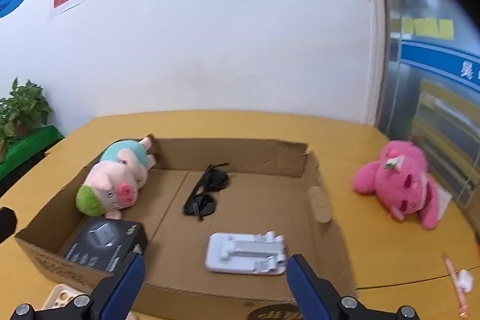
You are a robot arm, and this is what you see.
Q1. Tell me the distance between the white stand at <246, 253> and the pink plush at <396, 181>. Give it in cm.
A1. 31.8 centimetres.

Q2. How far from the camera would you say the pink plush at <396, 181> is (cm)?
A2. 32.3 centimetres.

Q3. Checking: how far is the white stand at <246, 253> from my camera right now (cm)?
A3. 28.8 centimetres.

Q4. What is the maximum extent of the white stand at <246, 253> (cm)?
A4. 10.5 centimetres.

